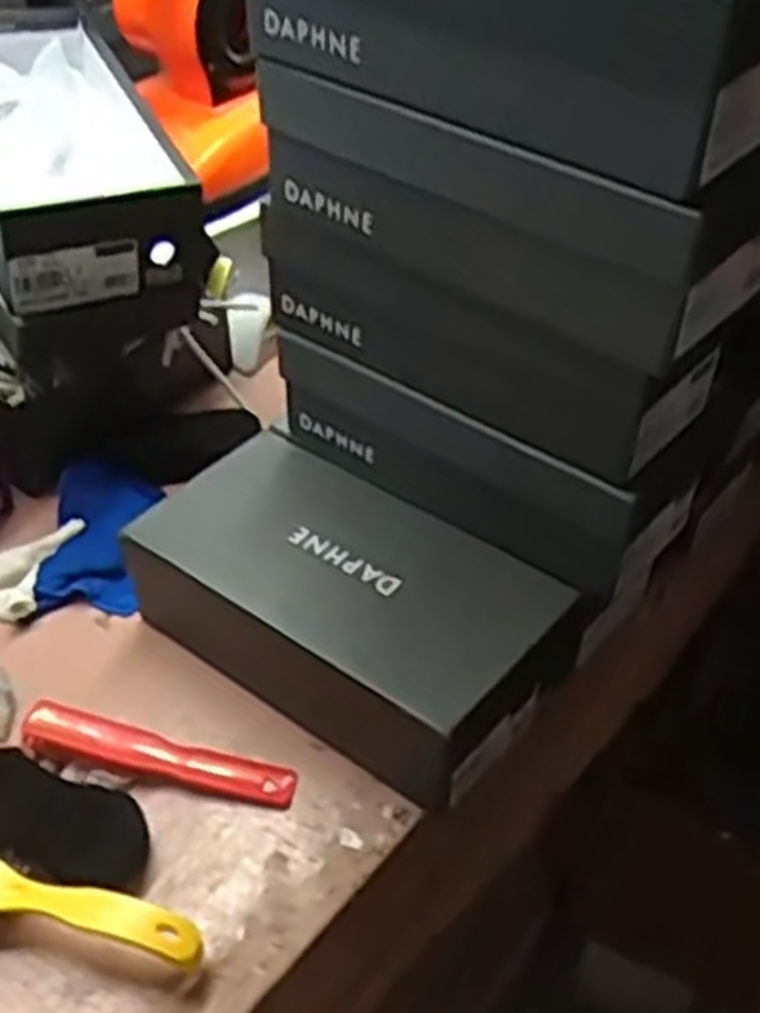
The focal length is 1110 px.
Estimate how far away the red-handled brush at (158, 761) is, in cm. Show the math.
Edges: (22, 722), (293, 799)
Physical span parallel to the image plane ≈ 19.3 cm
Apparent span = √((293 - 22)² + (799 - 722)²) = 282 px
Distance from the camera = focal length · physical span / apparent span = 1110 · 19.3 / 282 = 76.0 cm
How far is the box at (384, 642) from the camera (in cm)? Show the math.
Edges: (178, 488), (520, 718)
Physical span parallel to the image plane ≈ 29.9 cm
Apparent span = √((520 - 178)² + (718 - 488)²) = 412 px
Distance from the camera = focal length · physical span / apparent span = 1110 · 29.9 / 412 = 80.6 cm
